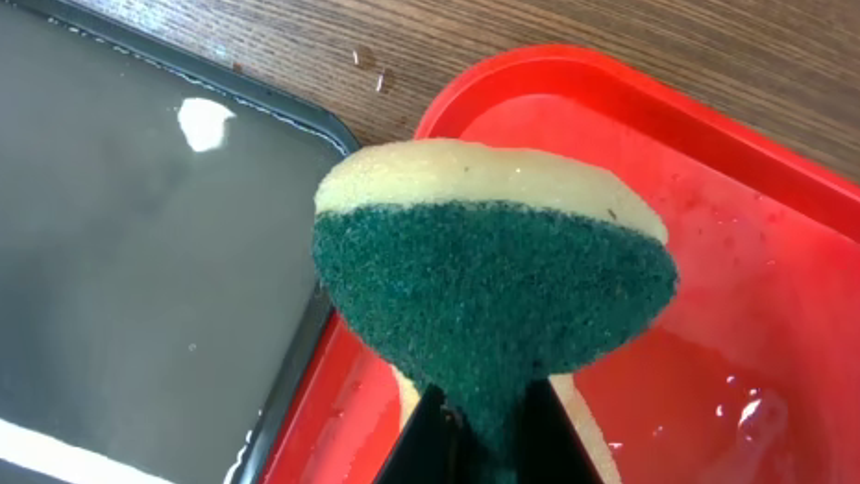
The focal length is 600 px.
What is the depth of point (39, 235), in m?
0.19
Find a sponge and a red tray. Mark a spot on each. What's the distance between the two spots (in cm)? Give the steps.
Sponge: at (498, 270), depth ≈ 8.2 cm
Red tray: at (790, 407), depth ≈ 22.9 cm
Gap in the image plane ≈ 13.5 cm
Depth gap = 22.9 - 8.2 = 14.7 cm
Straight-line distance = √(gap in the image plane² + depth gap²) = √(13.5² + 14.7²) = 20.0 cm
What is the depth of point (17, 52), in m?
0.19
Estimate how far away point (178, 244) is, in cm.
19.7
